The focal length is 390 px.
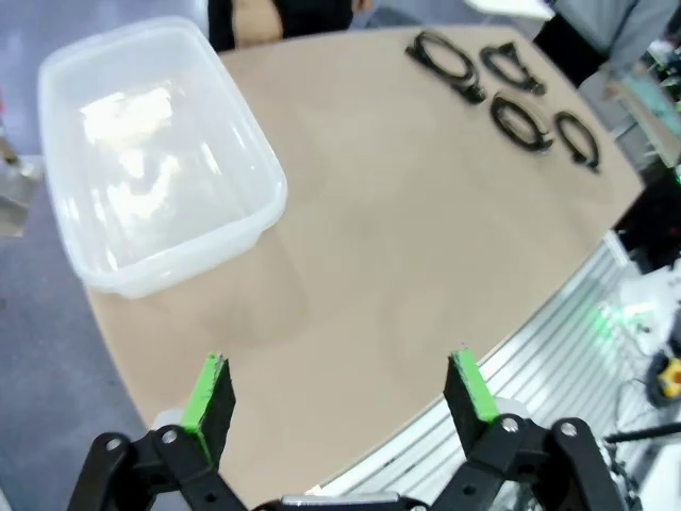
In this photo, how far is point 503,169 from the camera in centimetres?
62.4

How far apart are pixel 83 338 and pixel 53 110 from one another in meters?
0.95

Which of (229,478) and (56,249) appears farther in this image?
(56,249)

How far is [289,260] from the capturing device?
446 mm

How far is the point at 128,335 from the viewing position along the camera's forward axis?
1.182ft

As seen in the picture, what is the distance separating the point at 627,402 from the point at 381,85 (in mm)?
909

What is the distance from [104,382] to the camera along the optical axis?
100.8cm

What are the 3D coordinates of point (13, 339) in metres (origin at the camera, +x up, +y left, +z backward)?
(-0.259, 1.091, -0.939)

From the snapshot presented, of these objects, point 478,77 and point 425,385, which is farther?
point 478,77

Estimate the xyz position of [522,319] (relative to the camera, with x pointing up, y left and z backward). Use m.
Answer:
(-0.085, -0.266, -0.514)

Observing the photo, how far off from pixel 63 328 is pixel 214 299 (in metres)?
1.00

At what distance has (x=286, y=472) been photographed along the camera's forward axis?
1.165 feet

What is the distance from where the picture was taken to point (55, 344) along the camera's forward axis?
3.256ft

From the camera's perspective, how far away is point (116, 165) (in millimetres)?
417

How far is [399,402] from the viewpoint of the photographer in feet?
1.37

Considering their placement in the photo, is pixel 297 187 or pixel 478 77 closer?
pixel 297 187

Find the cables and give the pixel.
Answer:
[447,66]

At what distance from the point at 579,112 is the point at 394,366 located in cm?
87.2
